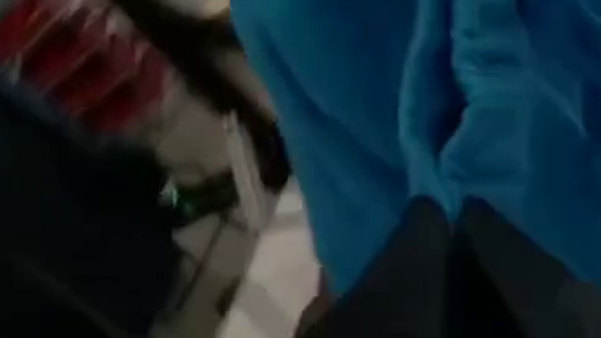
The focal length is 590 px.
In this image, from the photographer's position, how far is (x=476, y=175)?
0.119 metres

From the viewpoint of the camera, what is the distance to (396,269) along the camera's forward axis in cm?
7.5

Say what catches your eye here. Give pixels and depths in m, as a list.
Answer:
- blue fabric [428, 79]: 0.126 m

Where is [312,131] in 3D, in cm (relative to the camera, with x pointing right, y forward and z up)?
(0.4, 15.8, 1.0)

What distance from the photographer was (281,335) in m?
0.518

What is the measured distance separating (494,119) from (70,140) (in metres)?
0.762

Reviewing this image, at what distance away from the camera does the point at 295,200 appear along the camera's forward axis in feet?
2.195

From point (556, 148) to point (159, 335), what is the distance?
8.304 feet

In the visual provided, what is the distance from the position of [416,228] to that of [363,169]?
0.064m

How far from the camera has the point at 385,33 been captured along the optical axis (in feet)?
0.479

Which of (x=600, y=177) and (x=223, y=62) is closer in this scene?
(x=600, y=177)

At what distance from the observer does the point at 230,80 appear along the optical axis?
0.647m

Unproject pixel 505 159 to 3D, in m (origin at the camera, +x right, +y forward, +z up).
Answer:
(0.043, 0.120, 0.002)

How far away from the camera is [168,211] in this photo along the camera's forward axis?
0.868m

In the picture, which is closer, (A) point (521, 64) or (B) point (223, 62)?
(A) point (521, 64)

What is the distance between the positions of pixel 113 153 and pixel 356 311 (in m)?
0.791

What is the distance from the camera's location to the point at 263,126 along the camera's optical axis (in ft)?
2.225

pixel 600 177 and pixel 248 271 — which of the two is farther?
pixel 248 271
